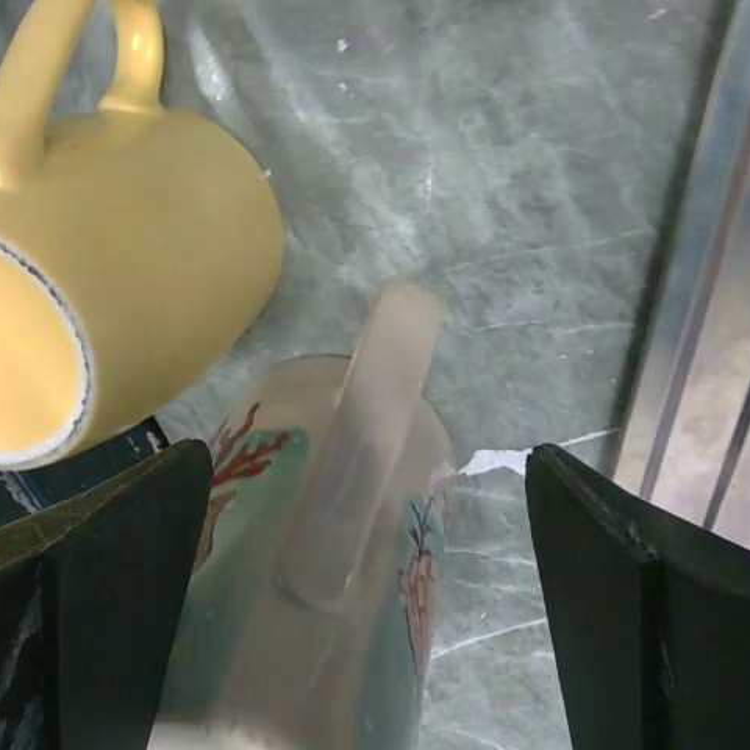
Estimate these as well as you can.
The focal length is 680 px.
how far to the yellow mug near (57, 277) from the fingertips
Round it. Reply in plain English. The Euclidean distance from the gripper fingertips to the yellow mug near (57, 277) is 0.07 meters.
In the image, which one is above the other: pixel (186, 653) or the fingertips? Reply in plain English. In the image, the fingertips are above pixel (186, 653).
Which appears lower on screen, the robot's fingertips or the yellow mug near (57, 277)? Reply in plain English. The robot's fingertips are lower in the picture.
